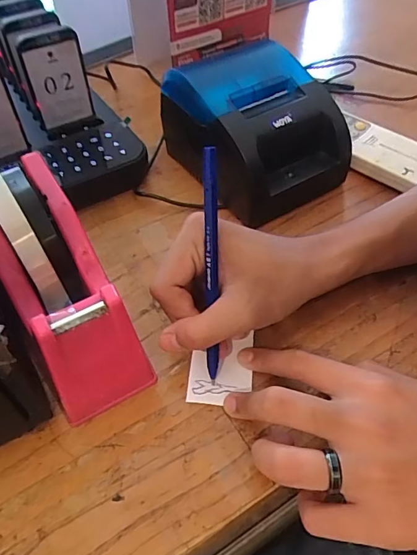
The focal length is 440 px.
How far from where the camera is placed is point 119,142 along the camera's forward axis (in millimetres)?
393

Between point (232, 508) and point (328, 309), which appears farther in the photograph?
point (328, 309)

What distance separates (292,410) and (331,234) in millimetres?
125

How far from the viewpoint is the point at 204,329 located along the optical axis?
0.249 m

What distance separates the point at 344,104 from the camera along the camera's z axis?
491mm

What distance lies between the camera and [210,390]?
277mm

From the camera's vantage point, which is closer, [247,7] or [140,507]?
[140,507]

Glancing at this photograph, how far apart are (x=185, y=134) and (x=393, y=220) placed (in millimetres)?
196

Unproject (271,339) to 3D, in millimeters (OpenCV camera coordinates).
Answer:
(43, 42, 300)

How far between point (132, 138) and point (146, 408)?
0.803 feet

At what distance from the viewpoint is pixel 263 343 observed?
300mm

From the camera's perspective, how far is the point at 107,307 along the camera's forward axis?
223mm

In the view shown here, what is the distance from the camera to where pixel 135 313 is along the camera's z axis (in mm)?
315

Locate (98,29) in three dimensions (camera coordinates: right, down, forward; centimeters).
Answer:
(-14.2, -31.9, 56.8)

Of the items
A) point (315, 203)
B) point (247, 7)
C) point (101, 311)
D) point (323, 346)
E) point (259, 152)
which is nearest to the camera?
point (101, 311)

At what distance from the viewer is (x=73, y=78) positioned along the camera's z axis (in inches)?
15.52

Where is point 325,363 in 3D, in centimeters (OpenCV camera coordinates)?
(6.5, 4.8, 24.6)

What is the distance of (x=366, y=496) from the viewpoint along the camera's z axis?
0.206 m

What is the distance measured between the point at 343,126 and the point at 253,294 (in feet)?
0.631

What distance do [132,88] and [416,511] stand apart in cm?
48.2

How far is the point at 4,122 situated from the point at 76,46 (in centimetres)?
8.9

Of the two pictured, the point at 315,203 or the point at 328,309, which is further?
the point at 315,203

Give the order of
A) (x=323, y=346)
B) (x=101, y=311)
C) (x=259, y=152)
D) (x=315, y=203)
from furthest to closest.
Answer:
(x=315, y=203) > (x=259, y=152) > (x=323, y=346) > (x=101, y=311)
